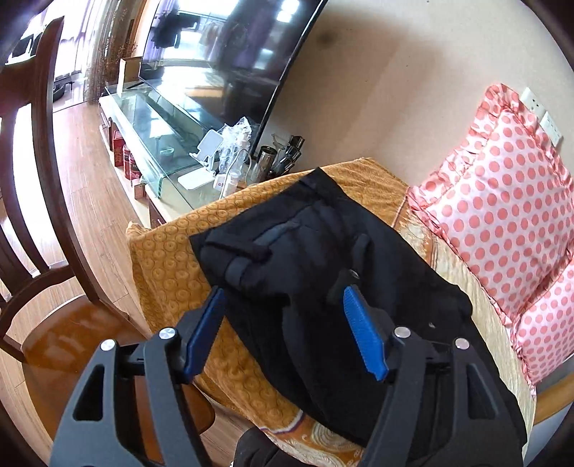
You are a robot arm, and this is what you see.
what is distance of point (160, 349) to the camera
Reply in plain English.
=> Point (160, 349) lies at roughly 6.1cm from the camera.
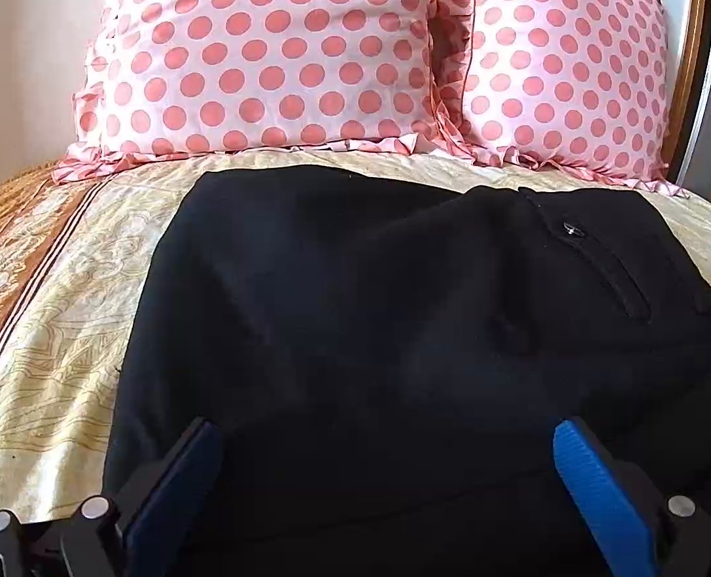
what is distance of point (706, 159) to the camera
Reply in plain English.
=> Point (706, 159) lies at roughly 112.8cm from the camera.
